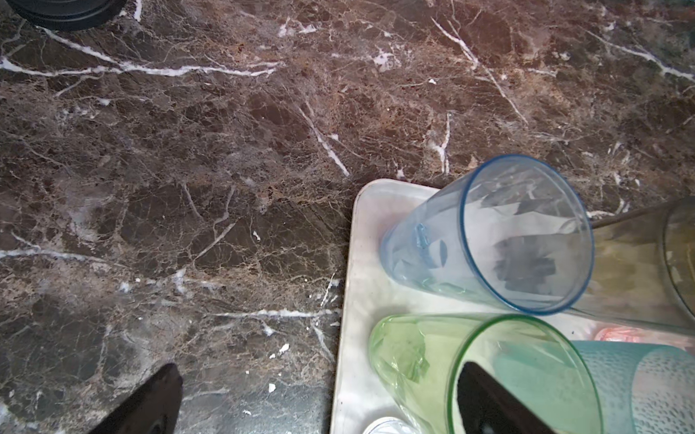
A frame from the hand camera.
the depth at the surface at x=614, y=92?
43.5 centimetres or so.
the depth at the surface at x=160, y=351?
22.7 centimetres or so.
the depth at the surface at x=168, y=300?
23.6 centimetres or so.
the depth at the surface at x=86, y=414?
20.5 centimetres or so.
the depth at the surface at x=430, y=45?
36.7 centimetres or so.
